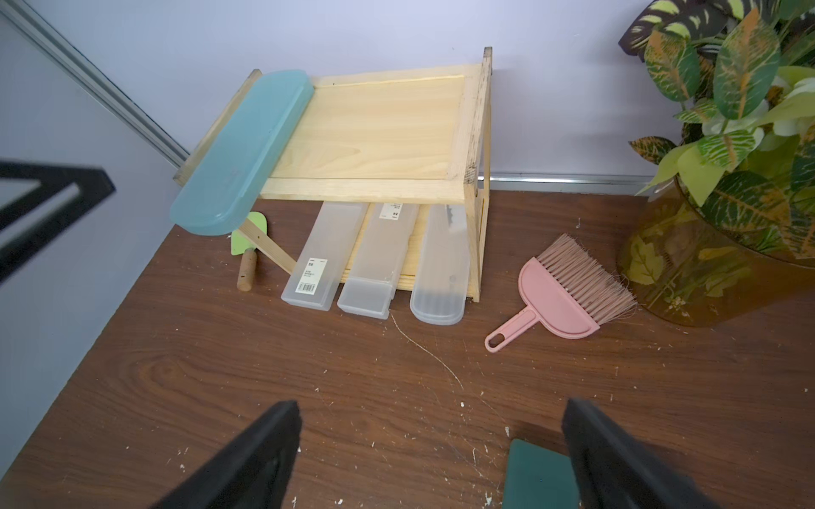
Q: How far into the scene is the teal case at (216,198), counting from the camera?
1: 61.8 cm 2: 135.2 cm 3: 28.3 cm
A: 3
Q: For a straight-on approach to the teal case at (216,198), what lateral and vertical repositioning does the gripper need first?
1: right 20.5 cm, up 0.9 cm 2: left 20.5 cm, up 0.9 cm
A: 2
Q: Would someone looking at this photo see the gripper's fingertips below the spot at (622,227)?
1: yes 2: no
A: 1
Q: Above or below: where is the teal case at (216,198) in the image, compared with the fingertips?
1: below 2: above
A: 2
